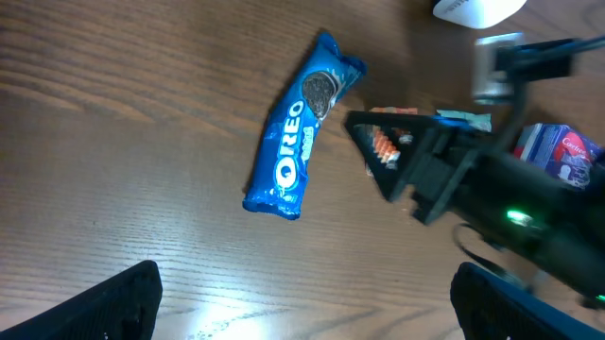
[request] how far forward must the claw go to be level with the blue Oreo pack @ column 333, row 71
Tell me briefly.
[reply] 24.5 cm ahead.
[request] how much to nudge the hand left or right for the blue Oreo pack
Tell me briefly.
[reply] I'd say 2.8 cm right.
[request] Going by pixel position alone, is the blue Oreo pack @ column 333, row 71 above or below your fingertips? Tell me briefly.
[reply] In the photo, the blue Oreo pack @ column 333, row 71 is above the fingertips.
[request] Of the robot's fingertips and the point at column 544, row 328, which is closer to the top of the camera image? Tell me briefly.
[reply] The robot's fingertips are nearer the top of the camera image than the point at column 544, row 328.
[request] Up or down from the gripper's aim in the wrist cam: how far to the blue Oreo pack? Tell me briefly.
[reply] Roughly 2.7 cm up.
